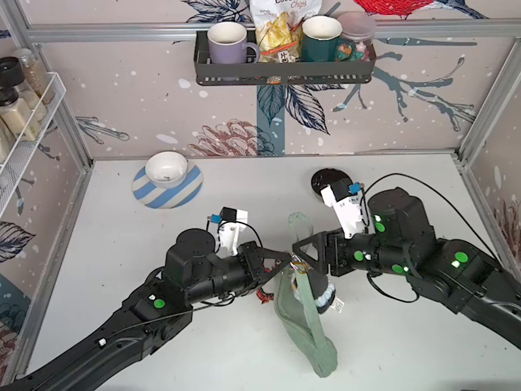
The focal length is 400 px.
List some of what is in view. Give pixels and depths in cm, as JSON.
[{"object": "white small bowl", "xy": [167, 169], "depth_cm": 116.2}, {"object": "beige spice jar", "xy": [16, 115], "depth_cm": 77.4}, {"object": "far brown spice jar", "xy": [40, 82], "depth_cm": 87.4}, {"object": "white wire spice rack", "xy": [17, 123], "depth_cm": 78.6}, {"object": "blue striped saucer", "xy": [151, 196], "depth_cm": 113.5}]
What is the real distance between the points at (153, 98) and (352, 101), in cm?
57.4
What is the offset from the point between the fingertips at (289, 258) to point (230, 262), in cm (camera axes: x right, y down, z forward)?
-10.0, -0.5, -6.6
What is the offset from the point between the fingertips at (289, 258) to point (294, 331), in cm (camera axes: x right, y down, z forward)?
1.3, 14.1, 3.1
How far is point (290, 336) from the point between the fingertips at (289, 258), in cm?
17.0
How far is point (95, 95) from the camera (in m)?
1.114
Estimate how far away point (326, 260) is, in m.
0.617
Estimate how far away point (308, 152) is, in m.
1.265
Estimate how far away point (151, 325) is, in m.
0.534
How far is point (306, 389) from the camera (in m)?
0.813
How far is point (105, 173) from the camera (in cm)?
120.5
